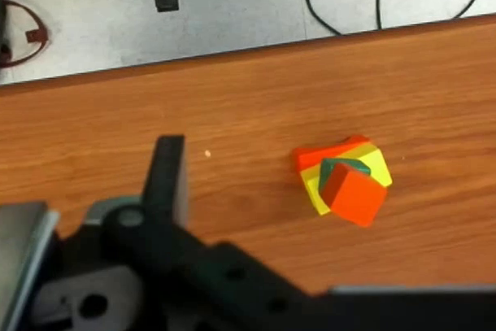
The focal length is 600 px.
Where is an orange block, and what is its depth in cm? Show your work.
Position in the image: (352, 194)
Endpoints: (326, 182), (379, 208)
Span in pixels = √((379 - 326)² + (208 - 182)²) = 59 px
True span ≈ 4.5 cm
Depth = focal length × true span / span in pixels = 600 × 4.5 / 59 = 45.8 cm
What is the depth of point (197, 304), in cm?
9.0
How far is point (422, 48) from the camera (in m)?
0.51
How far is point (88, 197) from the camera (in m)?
0.49
